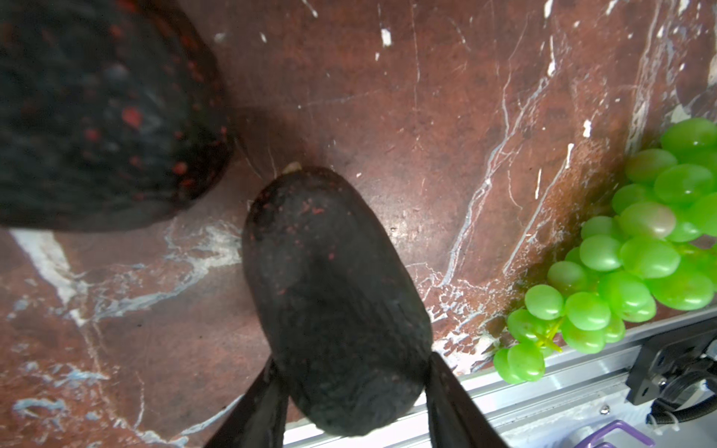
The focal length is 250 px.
Question: If I'm looking through this camera, how far away is the green grapes at pixel 635,252?
Answer: 11.9 centimeters

Question: Locate a dark pebbly avocado with one point.
Answer: 337,303

